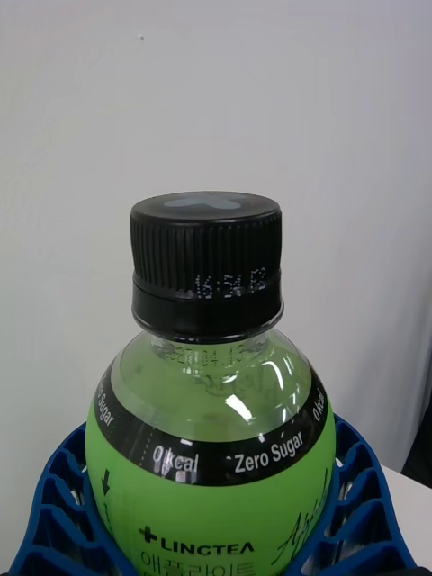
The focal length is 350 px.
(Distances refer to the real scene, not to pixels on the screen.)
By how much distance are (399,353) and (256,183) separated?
59.6 centimetres

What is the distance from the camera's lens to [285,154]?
326mm

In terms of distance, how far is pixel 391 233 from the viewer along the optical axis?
0.541 metres

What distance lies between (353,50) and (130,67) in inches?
10.55

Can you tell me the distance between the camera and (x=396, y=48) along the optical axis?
16.48 inches

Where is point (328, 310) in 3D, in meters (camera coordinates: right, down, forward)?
(0.149, 0.027, 0.460)

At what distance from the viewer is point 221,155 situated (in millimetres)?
274

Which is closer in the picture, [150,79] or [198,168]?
[150,79]

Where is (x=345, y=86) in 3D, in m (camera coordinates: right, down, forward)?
(0.135, -0.211, 0.364)

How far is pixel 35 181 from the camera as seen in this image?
18.8 cm

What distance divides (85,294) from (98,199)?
59mm

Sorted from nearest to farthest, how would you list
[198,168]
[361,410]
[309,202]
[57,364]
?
[57,364]
[198,168]
[309,202]
[361,410]

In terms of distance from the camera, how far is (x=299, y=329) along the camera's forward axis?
42.1 cm

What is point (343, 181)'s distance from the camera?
1.332ft

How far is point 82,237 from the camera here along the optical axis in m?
0.211

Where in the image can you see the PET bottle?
(211, 450)

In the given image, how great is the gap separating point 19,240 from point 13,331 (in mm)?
50

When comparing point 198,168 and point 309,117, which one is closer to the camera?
point 198,168
